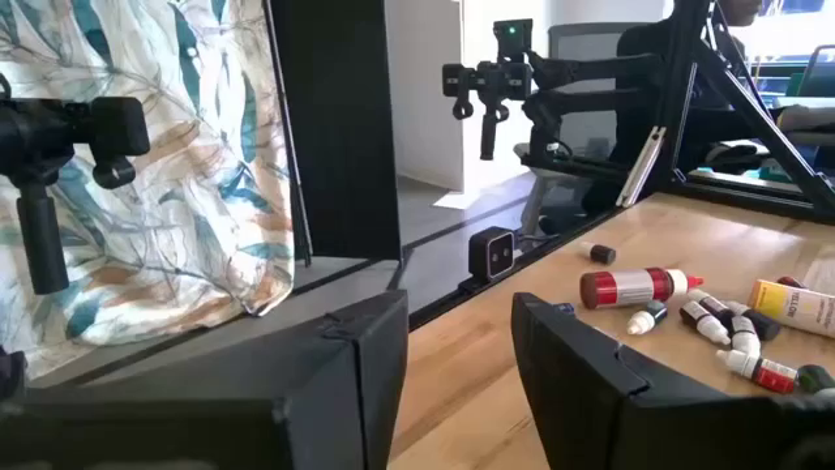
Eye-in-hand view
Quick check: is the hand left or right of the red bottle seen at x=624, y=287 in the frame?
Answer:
left
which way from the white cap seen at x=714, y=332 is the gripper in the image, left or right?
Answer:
left
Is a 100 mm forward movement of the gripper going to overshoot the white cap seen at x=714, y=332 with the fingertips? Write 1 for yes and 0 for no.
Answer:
0
